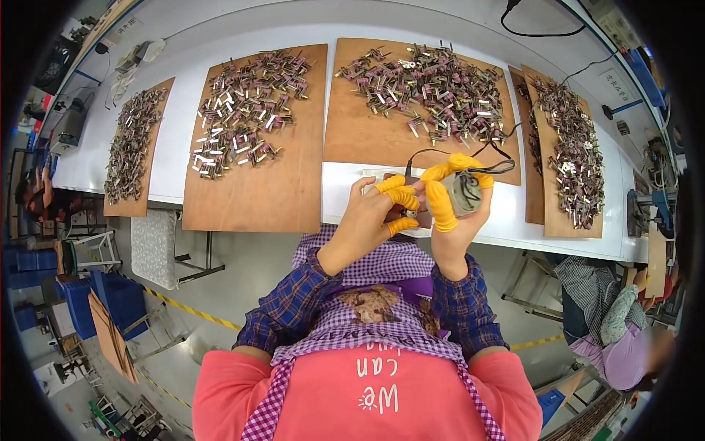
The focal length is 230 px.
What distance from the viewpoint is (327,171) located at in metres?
0.381

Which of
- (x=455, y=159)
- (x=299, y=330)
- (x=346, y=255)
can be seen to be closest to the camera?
(x=455, y=159)

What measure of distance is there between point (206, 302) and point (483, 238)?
5.227 feet

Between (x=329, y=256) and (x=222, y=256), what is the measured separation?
114.9 centimetres

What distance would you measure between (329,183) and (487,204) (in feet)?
0.855

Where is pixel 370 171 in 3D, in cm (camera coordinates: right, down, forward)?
(3.8, -9.1, 37.1)

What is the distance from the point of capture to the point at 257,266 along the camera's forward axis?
50.65 inches

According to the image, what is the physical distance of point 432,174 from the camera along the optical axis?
0.206m

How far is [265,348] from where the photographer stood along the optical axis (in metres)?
0.274

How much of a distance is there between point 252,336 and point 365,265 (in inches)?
9.85

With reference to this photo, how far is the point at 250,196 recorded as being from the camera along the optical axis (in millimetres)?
381

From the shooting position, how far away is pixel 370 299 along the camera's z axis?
0.366m

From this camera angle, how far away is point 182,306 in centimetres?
123.1

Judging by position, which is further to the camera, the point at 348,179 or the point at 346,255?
the point at 348,179

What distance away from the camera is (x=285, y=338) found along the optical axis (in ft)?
1.101

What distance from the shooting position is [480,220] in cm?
19.6

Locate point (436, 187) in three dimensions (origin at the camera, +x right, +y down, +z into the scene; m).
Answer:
(0.074, -0.032, 0.177)

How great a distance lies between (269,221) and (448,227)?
0.950 ft

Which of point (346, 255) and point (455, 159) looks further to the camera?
point (346, 255)

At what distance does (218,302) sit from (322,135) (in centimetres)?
139.6

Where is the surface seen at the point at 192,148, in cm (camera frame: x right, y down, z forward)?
(-33.1, -16.5, 38.0)

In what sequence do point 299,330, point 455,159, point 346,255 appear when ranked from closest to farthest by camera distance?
point 455,159 < point 346,255 < point 299,330
